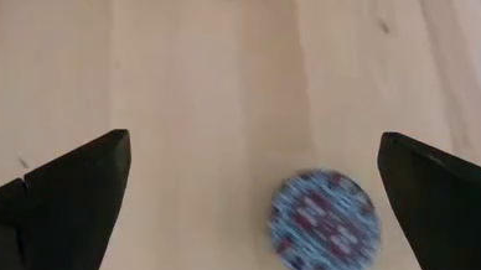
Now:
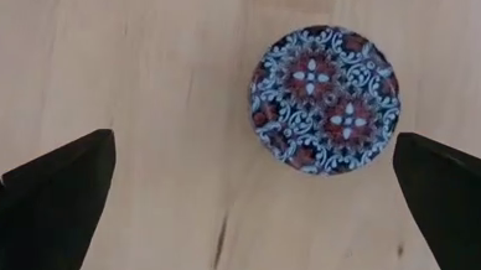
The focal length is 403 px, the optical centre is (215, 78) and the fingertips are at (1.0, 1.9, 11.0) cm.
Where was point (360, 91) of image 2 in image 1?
[348, 216]
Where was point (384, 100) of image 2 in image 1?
[367, 220]
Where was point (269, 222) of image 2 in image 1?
out of view
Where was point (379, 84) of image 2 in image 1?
[361, 209]
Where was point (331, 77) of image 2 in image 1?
[326, 209]
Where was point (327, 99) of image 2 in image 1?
[326, 226]
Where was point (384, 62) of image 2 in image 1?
[360, 191]
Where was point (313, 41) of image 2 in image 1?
[307, 185]
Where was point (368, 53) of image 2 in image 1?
[347, 186]
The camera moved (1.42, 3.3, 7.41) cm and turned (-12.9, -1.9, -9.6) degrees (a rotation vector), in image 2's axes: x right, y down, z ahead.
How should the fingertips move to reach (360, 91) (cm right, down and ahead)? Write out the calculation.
In image 1: (348, 216)
Lens distortion: small
Corrected for the turn = (348, 216) rotated by (12.9, 1.9, 9.6) degrees = (339, 142)
Shift in y = 142 - 91 = 51 px
Pixels from centre = 142 - 78 = 64 px
Depth = (focal length * move down - pixels from centre * move ahead) / shift = (403 * 3.3 - 64 * 7.41) / 51 = (1329.9 - 474.24) / 51 = 855.66 / 51 = 16.8 cm
Right of the camera = (x - centre x) * depth / focal length = (360 - 215) * 16.8 / 403 = 6.0 cm
Down from the camera = (y - centre y) * depth / focal length = (91 - 78) * 16.8 / 403 = 0.5 cm
Offset = (right, down, depth) - fingertips = (6.0, 0.5, 16.8) - (1.0, 1.9, 11.0) = (5.0, -1.4, 5.8) cm
Would closing now pinch that exact spot? no
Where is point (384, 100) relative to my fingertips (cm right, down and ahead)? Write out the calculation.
In image 1: (367, 220)
Lens distortion: small
Corrected for the turn = (367, 220) rotated by (12.9, 1.9, 9.6) degrees = (356, 148)
Shift in y = 148 - 100 = 48 px
Pixels from centre = 148 - 78 = 70 px
Depth = (focal length * move down - pixels from centre * move ahead) / shift = (403 * 3.3 - 70 * 7.41) / 48 = (1329.9 - 518.7) / 48 = 811.2 / 48 = 16.9 cm
Right of the camera = (x - centre x) * depth / focal length = (384 - 215) * 16.9 / 403 = 7.1 cm
Down from the camera = (y - centre y) * depth / focal length = (100 - 78) * 16.9 / 403 = 0.9 cm
Offset = (right, down, depth) - fingertips = (7.1, 0.9, 16.9) - (1.0, 1.9, 11.0) = (6.1, -1.0, 5.9) cm
Would closing now pinch that exact spot? no
